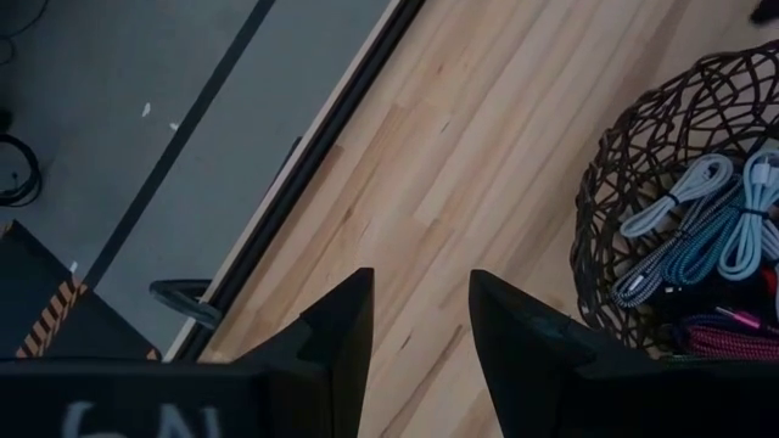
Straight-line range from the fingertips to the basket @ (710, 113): 17.2 inches.
